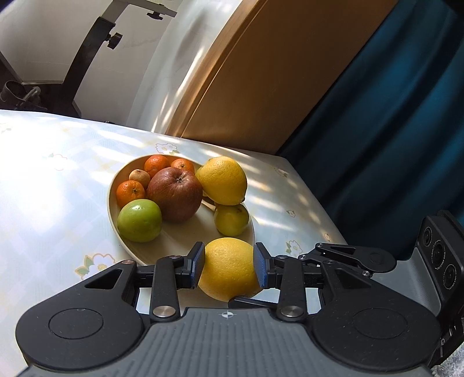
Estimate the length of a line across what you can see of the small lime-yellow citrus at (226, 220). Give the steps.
Real span ≈ 4.6 cm
Endpoints: (214, 220), (249, 220)
Span in the image = 249 - 214 = 35 px
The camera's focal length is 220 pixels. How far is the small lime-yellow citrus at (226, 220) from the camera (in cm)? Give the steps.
Distance from the camera = focal length * real span / span in the image = 220 * 4.6 / 35 = 28.9 cm
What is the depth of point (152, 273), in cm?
9.5
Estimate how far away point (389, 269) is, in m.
0.151
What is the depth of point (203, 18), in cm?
43.5
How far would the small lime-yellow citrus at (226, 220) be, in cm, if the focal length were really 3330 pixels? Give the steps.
Distance from the camera = focal length * real span / span in the image = 3330 * 4.6 / 35 = 437.7 cm
